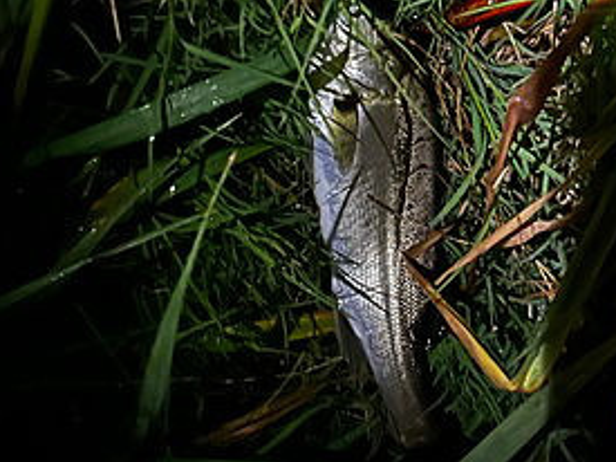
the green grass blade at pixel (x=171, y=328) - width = 1.0 cm
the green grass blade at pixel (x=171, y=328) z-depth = 40.6 cm
